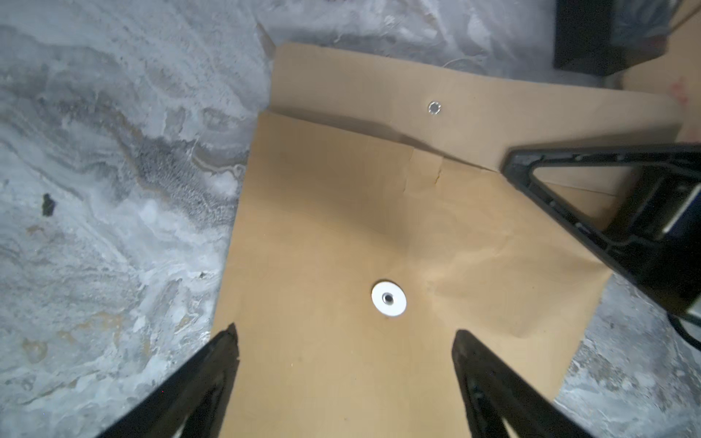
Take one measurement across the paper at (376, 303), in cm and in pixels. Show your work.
Real span ≈ 24.2 cm
Edge pixels: (225, 270), (577, 347)
Span in pixels = √((577 − 225)² + (347 − 270)²) = 360 px
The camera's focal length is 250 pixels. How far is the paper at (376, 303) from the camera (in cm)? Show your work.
Depth = focal length × real span / span in pixels = 250 × 24.2 / 360 = 16.8 cm
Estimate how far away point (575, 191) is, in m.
0.14
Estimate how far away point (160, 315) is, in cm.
17.7
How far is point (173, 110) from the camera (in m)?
0.17
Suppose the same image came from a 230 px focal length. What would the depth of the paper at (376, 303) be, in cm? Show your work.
Depth = focal length × real span / span in pixels = 230 × 24.2 / 360 = 15.5 cm
